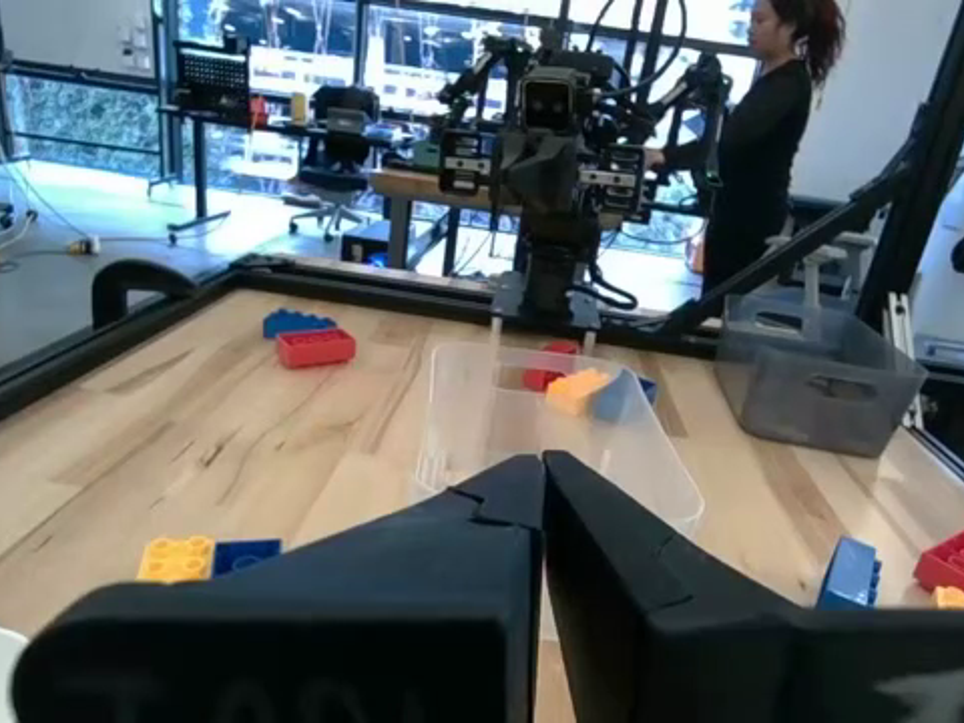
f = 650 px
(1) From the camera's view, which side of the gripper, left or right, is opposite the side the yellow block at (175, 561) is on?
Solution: right
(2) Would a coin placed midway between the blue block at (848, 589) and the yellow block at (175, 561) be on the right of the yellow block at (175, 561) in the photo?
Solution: yes
